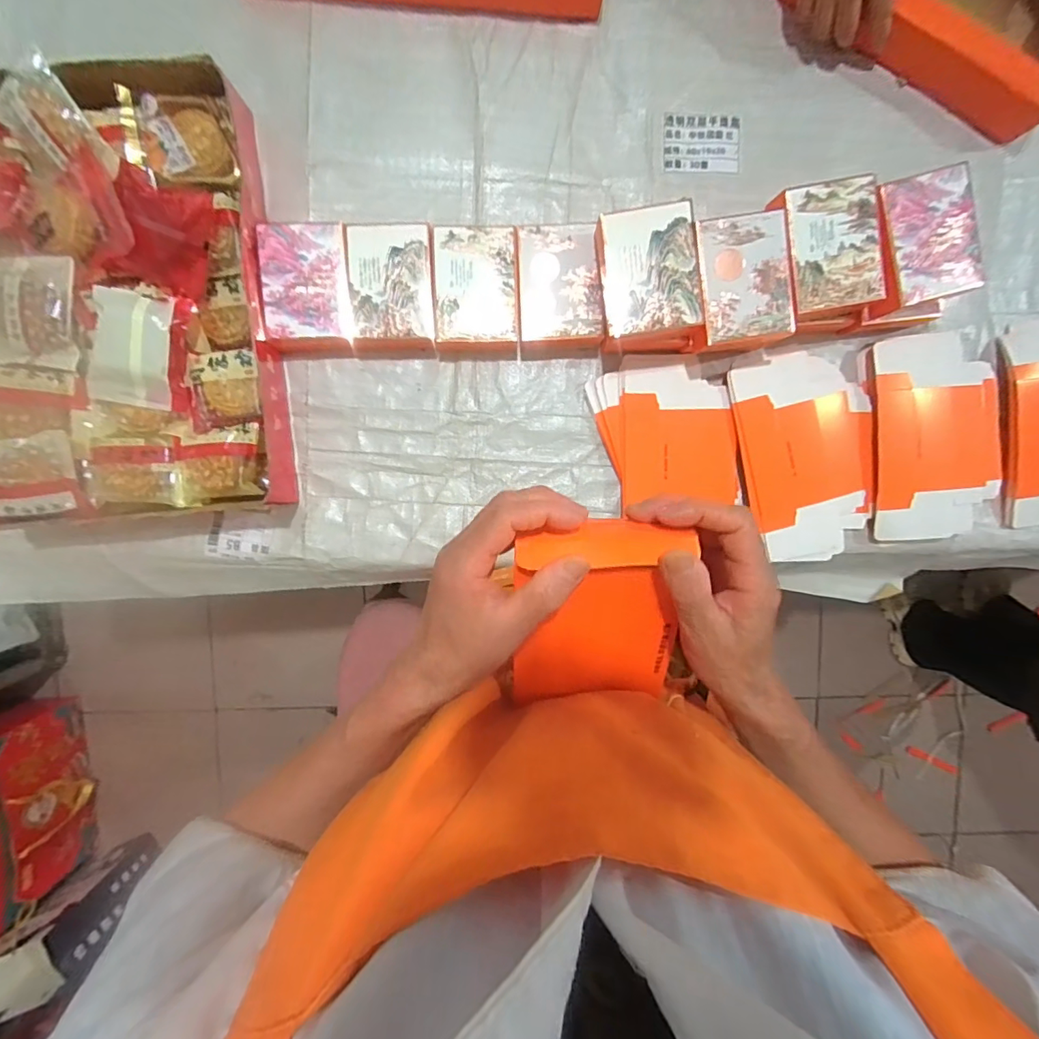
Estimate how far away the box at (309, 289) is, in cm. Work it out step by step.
Opposite edges: (298, 223), (308, 354)
True size: about 15.7 cm
Size in pixels = sqrt((308 - 298)^2 + (354 - 223)^2) = 131 px
Focal length: about 500 px
Distance from the camera = focal length * true size / size in pixels = 500 * 15.7 / 131 = 59.9 cm
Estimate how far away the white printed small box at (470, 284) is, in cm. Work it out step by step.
Opposite edges: (476, 226), (476, 357)
True size: about 15.8 cm
Size in pixels = 357 - 226 = 131 px
Distance from the camera = focal length * true size / size in pixels = 500 * 15.8 / 131 = 60.3 cm
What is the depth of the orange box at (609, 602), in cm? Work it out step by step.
Opposite edges: (514, 555), (700, 555)
True size: about 10.9 cm
Size in pixels = 700 - 514 = 186 px
Distance from the camera = focal length * true size / size in pixels = 500 * 10.9 / 186 = 29.3 cm
